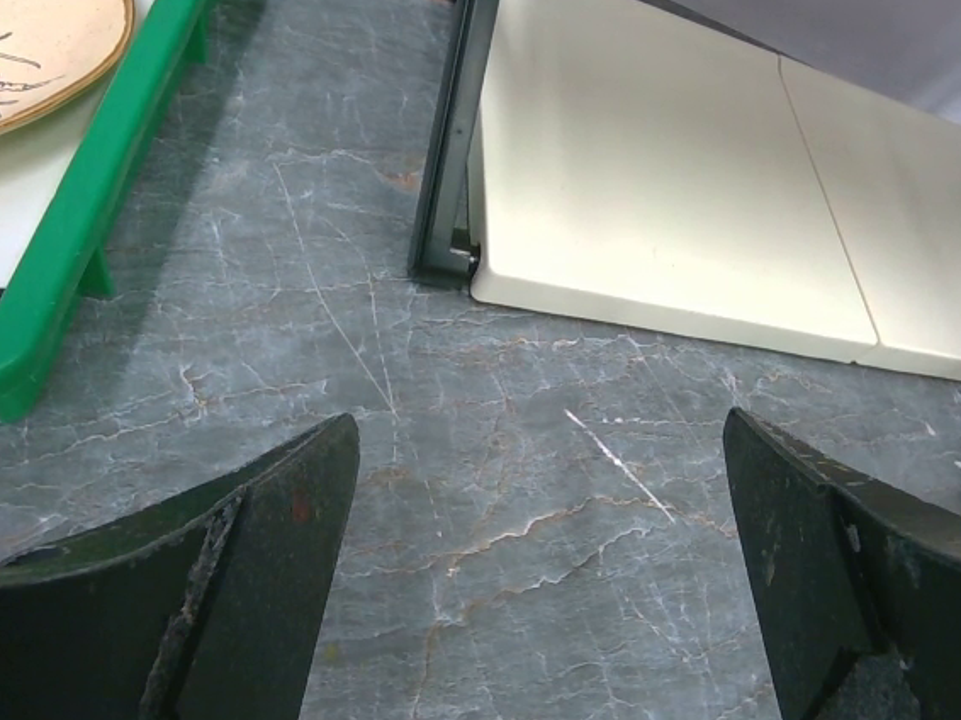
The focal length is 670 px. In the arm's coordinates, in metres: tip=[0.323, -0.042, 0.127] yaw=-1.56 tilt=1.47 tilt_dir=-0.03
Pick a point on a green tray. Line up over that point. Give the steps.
Green tray: pixel (97, 158)
Spot straight below the gripper: (419, 564)
Gap right in the picture: about -0.125 m
Gap up in the picture: about 0.091 m
Picture right, in the arm's axes = (cos(yaw), sin(yaw)) = (cos(-1.56), sin(-1.56)) = (0.011, -1.000)
Picture up, in the arm's axes = (-sin(yaw), cos(yaw)) = (1.000, 0.011)
Move = gap right * picture right + gap up * picture up = -0.125 * (0.011, -1.000) + 0.091 * (1.000, 0.011) = (0.090, 0.126) m
Target = tip + move = (0.323, -0.042) + (0.090, 0.126) = (0.413, 0.084) m
Distance to move = sqrt(0.090^2 + 0.126^2) = 0.155 m
Lined up before moving (within 0.02 m)? 0.155 >= 0.02, so no
